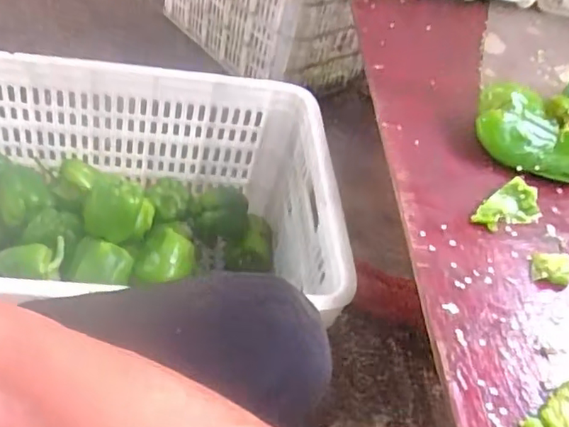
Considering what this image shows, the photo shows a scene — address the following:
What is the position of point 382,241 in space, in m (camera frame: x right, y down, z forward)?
(0.158, 0.045, 0.968)

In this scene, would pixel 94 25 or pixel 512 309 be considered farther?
pixel 94 25

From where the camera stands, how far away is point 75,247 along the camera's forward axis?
67.9cm

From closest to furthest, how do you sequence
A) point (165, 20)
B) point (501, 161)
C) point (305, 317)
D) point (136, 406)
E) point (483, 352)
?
point (136, 406) → point (305, 317) → point (483, 352) → point (501, 161) → point (165, 20)

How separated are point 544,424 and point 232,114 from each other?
0.52 m

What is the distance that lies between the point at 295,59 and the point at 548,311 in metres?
0.89

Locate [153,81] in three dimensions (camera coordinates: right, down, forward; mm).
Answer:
(-176, -176, 724)

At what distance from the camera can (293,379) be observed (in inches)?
12.76

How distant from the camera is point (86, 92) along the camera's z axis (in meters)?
0.71

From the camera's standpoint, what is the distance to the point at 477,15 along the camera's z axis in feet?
2.88

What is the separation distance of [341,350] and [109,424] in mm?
645

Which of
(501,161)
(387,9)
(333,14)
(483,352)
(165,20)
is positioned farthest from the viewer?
(165,20)

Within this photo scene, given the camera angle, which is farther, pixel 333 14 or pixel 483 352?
pixel 333 14

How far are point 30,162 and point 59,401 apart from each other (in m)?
0.63

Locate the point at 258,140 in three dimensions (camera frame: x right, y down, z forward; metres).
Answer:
(-0.041, -0.107, 0.816)

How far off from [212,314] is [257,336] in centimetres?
2.9

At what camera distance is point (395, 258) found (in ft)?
3.12

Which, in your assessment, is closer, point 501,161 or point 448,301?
point 448,301

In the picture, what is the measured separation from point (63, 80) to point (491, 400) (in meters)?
0.59

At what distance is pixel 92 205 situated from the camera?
2.117ft

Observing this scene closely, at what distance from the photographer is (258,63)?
1259 mm

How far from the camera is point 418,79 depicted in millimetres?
741

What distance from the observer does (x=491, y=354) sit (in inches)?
17.74
